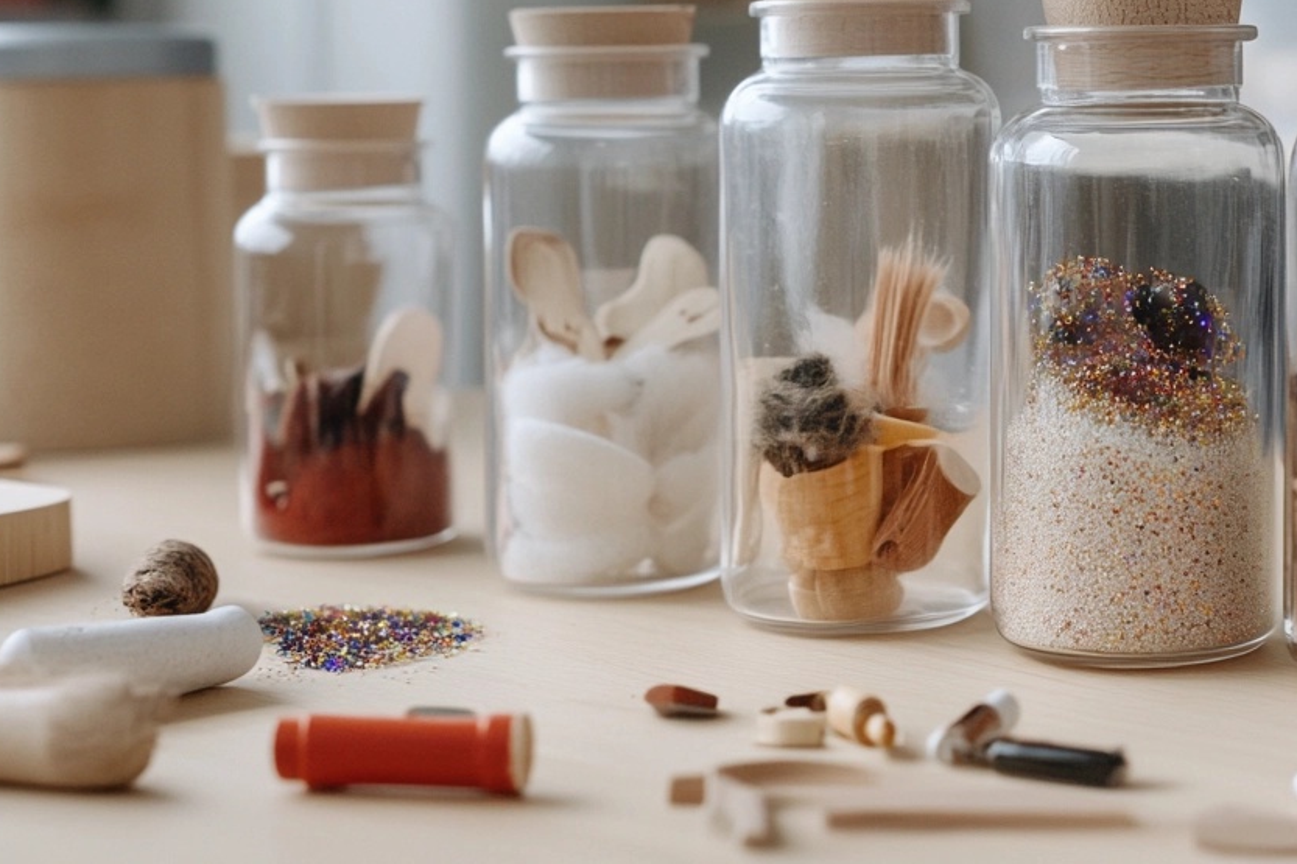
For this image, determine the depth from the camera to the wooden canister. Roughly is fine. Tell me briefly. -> About 108cm from the camera.
